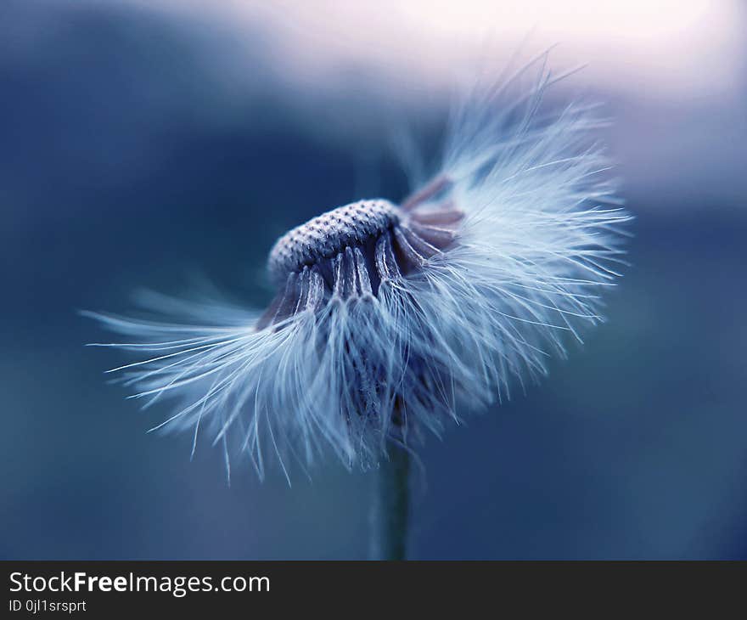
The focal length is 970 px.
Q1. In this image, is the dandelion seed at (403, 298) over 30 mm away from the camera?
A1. Yep.

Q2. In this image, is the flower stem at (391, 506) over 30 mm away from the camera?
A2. Yep.

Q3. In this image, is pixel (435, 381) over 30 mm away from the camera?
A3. Yep.

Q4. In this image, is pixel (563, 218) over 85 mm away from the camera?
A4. Nope.

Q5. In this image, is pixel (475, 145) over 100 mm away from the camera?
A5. Nope.

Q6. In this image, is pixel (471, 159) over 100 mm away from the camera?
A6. Nope.

